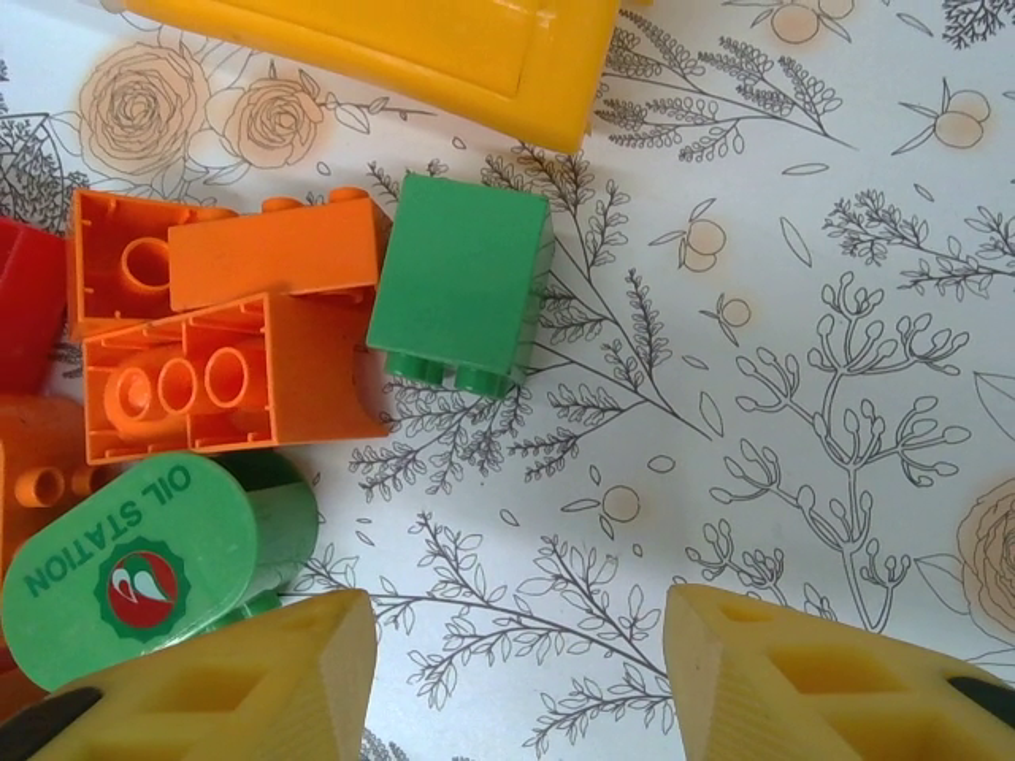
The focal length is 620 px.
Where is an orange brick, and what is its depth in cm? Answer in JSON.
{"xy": [271, 256], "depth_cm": 13.3}
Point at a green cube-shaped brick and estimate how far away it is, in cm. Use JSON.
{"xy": [462, 278], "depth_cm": 12.9}
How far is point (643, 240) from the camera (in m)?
0.157
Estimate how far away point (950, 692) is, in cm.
6.1
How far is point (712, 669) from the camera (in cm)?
7.4
